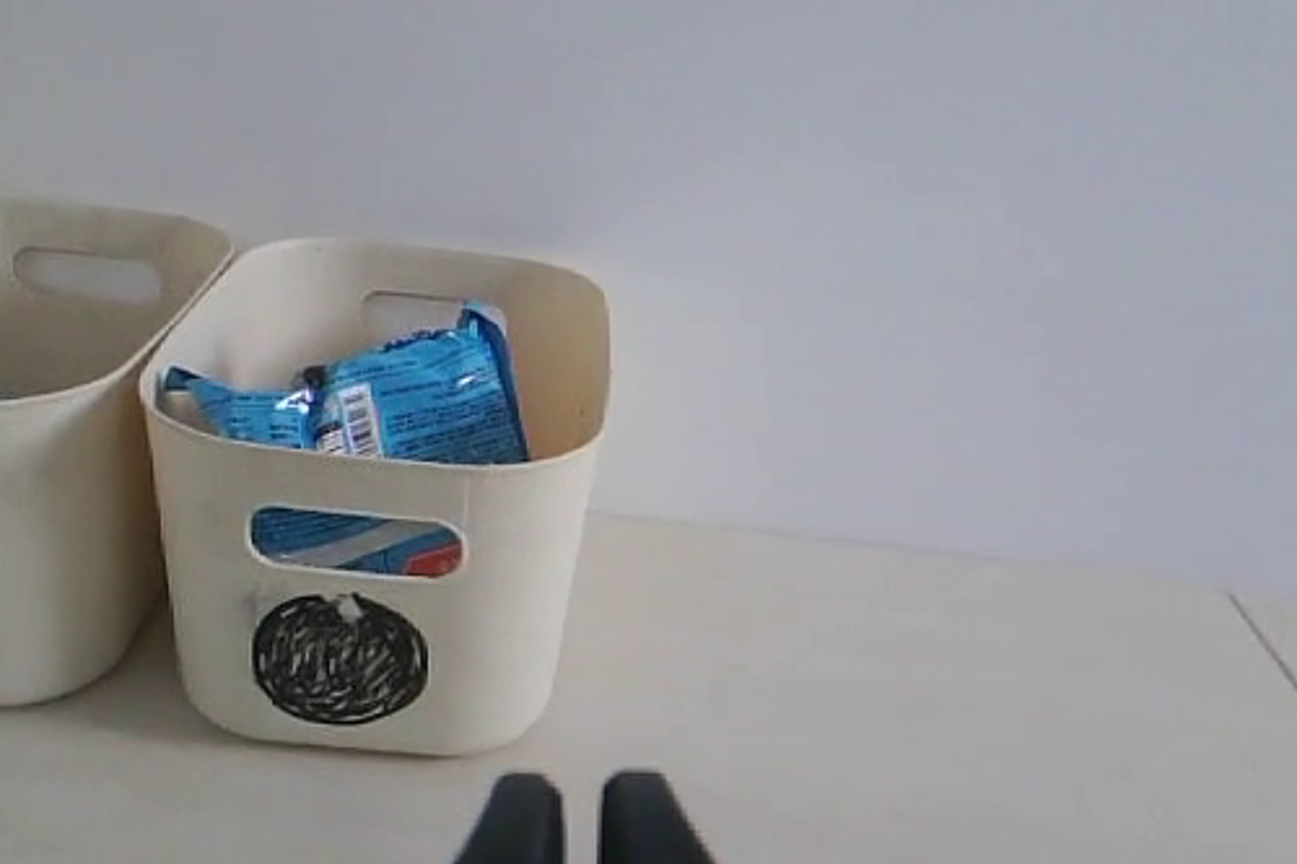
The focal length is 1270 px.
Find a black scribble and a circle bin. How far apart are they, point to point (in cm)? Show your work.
Black scribble: at (335, 662), depth ≈ 49.2 cm
Circle bin: at (457, 649), depth ≈ 49.1 cm
Offset across the image ≈ 4.7 cm
Depth offset = 49.2 - 49.1 = 0.1 cm
Total distance = √(offset across the image² + depth offset²) = √(4.7² + 0.1²) = 4.7 cm
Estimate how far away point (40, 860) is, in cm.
45.6
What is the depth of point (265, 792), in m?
0.50
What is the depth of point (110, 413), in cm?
48.2
